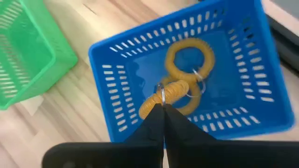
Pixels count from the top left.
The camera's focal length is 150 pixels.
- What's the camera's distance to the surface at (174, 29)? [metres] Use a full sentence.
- The range from the camera to the surface at (174, 29) is 0.148 m.
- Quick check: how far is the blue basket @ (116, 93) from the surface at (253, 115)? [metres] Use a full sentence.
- The vector from the blue basket @ (116, 93) to the surface at (253, 115) has a length of 0.137 m.
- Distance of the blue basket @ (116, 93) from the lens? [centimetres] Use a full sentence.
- From where the picture was taken, the blue basket @ (116, 93) is about 17.1 cm away.
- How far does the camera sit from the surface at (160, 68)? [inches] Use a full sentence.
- Seen from the camera, the surface at (160, 68) lies at a depth of 7.4 in.
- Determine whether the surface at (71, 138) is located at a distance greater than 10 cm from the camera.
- Yes
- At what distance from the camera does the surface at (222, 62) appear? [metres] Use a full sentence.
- The range from the camera to the surface at (222, 62) is 0.166 m.
